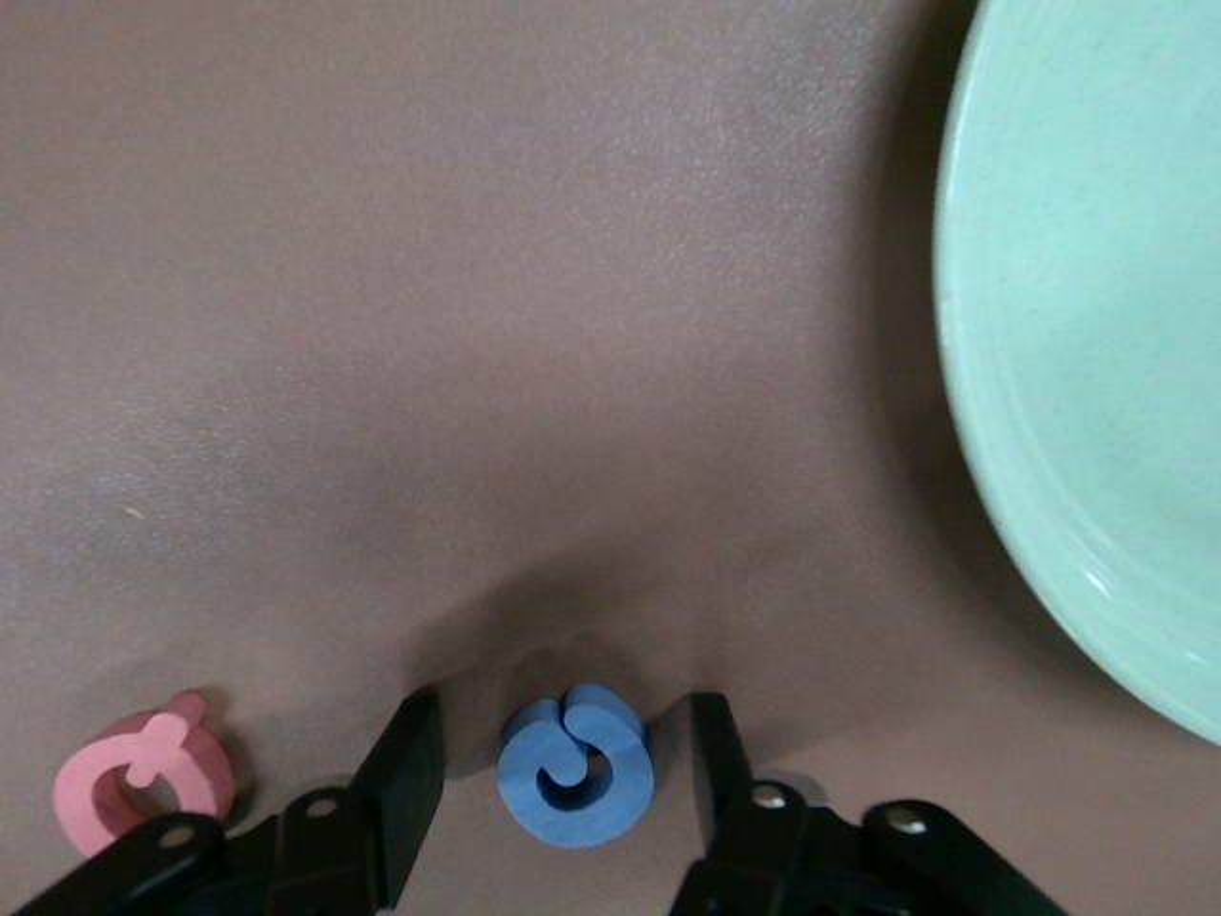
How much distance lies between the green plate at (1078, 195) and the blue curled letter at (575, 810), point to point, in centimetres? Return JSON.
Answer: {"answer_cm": 15.0}
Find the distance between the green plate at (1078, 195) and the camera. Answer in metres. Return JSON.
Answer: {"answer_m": 0.130}
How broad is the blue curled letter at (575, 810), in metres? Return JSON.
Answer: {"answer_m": 0.031}
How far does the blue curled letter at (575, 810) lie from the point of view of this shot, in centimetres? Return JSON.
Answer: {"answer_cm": 14.9}
